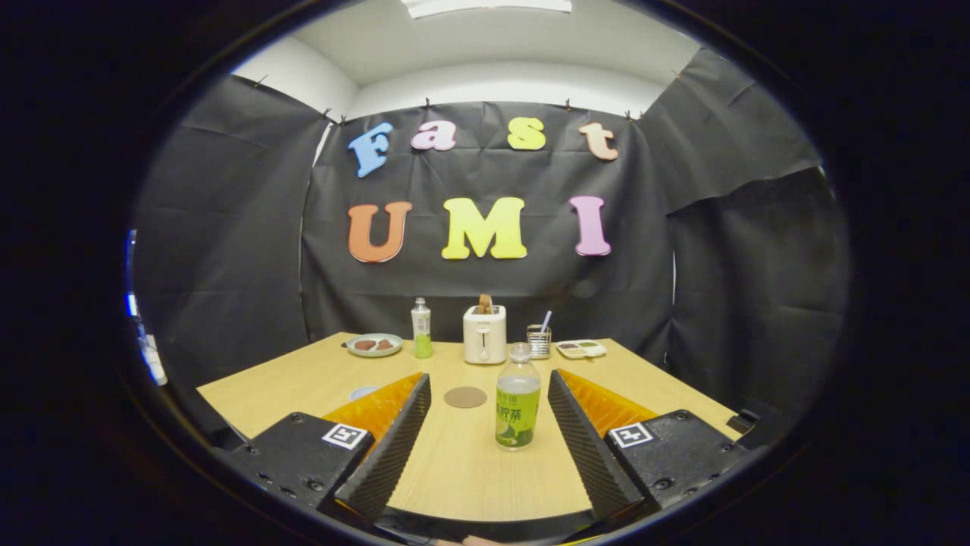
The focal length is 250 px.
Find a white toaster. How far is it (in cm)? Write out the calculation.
Pixel: (483, 323)
Endpoints: (464, 334), (505, 334)
Span in pixels = 505 − 464 = 41 px
True span ≈ 11.7 cm
Distance from the camera = focal length × true span / span in pixels = 250 × 11.7 / 41 = 71.3 cm
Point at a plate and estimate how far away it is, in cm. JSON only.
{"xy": [392, 338], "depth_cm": 81.8}
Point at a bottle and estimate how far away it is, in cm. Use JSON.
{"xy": [517, 396], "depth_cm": 26.8}
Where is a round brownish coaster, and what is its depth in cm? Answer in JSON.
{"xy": [466, 396], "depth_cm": 45.9}
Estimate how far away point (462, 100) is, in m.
1.009
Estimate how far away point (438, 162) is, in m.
0.994
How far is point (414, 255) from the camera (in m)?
0.969
